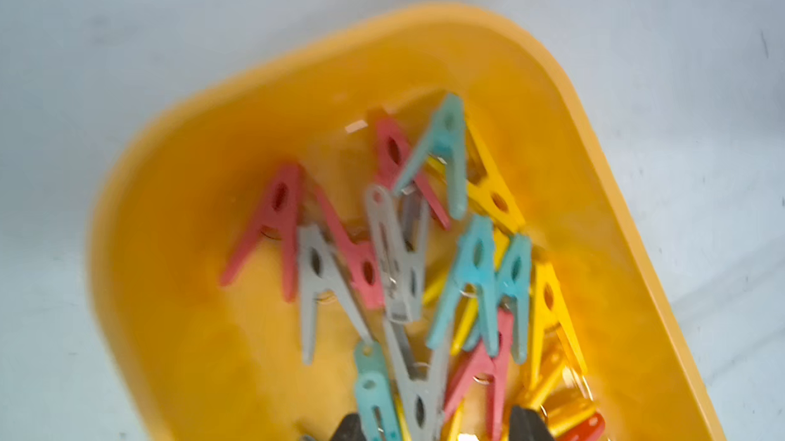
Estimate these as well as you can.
1. Explaining to a person looking back at the camera: is the teal-blue clothespin located at (x=443, y=142) on their right or left relative to the grey clothespin located at (x=321, y=278)?
Left.
2. If a horizontal line sweeps down the photo from its top edge, which would it touch first, the grey clothespin located at (x=321, y=278) or the red peg located at (x=481, y=366)?
The grey clothespin.
3. With scissors working up from the picture's bottom, which of the red peg located at (x=481, y=366) or the teal-blue clothespin located at (x=443, y=142) do they reach first?
The red peg.
4. If a box is put right beside the grey clothespin located at (x=321, y=278) on its left-hand side in the picture, is it horizontally closer to the red peg located at (x=481, y=366) than the grey clothespin located at (x=321, y=278) is?
No.
